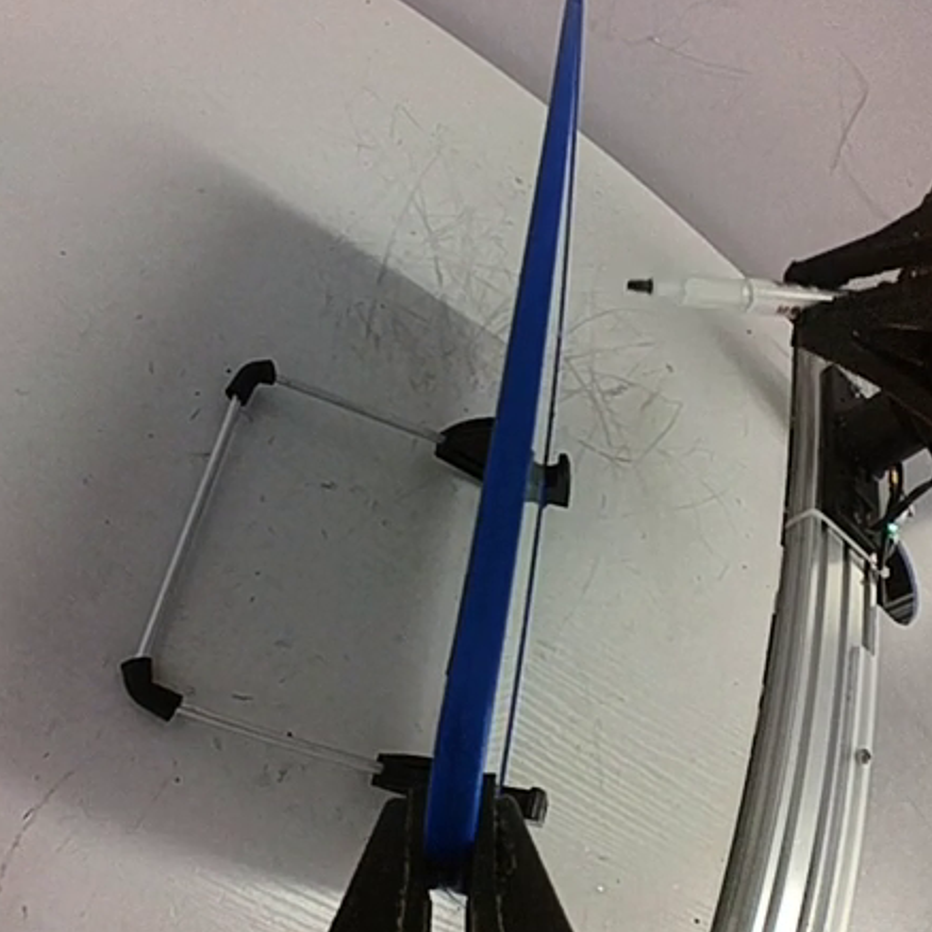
Looking at the image, does the marker at 720,294 sit to the right of the end effector?
[a] No [b] Yes
=> [b] Yes
Up or down, and how much, to bring the fingers in line with the marker at 720,294 in the wrist camera picture?
[a] up by 4.7 cm [b] down by 4.7 cm
=> [a] up by 4.7 cm
Is the gripper going to be short of the marker at 720,294 even after moving 7 cm in the direction it points?
[a] No [b] Yes
=> [b] Yes
